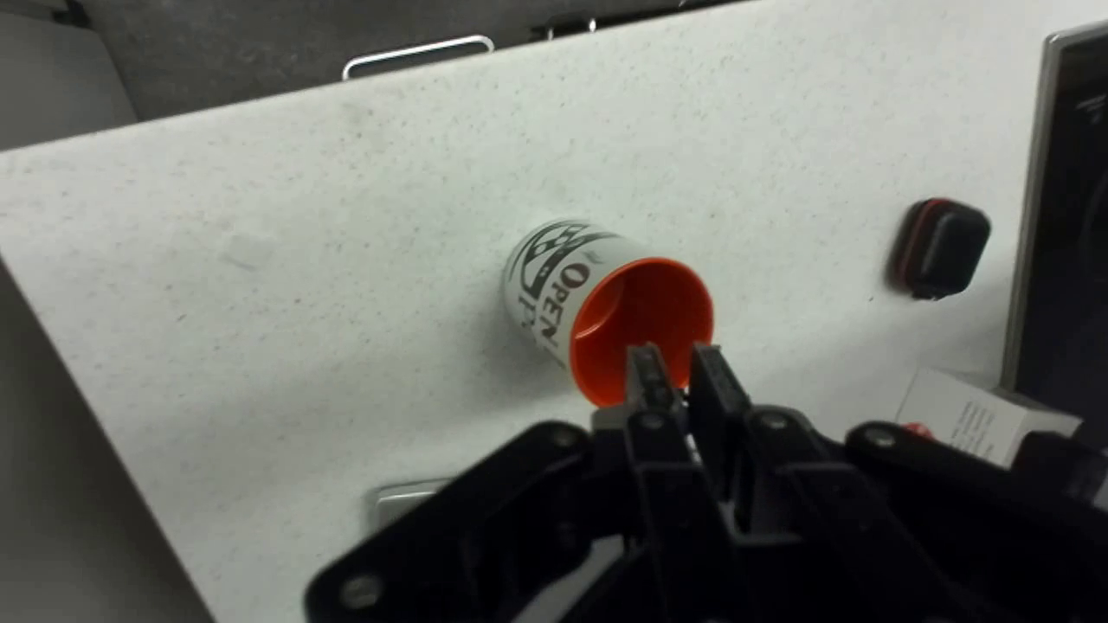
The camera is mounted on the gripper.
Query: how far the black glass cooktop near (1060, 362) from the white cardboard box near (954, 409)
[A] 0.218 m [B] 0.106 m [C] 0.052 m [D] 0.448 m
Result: [A]
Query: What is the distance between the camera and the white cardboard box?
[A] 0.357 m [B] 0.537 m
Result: [B]
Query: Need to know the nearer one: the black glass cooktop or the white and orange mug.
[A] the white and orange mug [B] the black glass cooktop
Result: [A]
